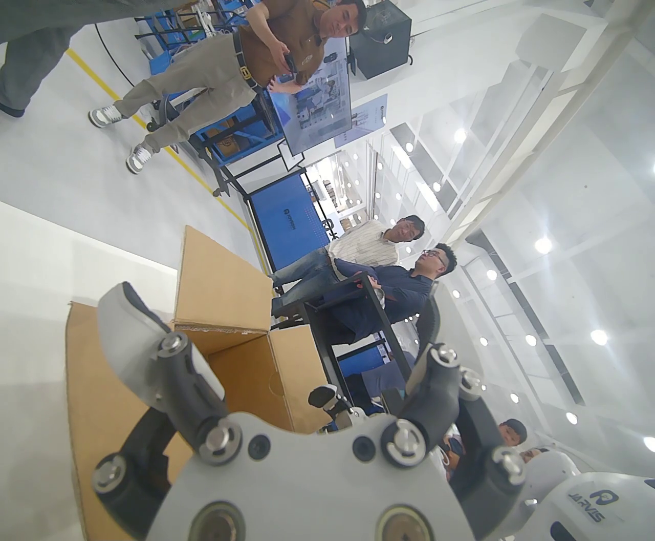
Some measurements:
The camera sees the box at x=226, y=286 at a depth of 37.0 cm.
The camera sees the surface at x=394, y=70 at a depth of 309.4 cm.
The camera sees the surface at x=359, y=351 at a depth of 301.5 cm.
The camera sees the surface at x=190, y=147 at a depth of 256.2 cm.
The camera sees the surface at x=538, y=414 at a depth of 495.7 cm.
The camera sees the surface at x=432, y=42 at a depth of 310.6 cm.
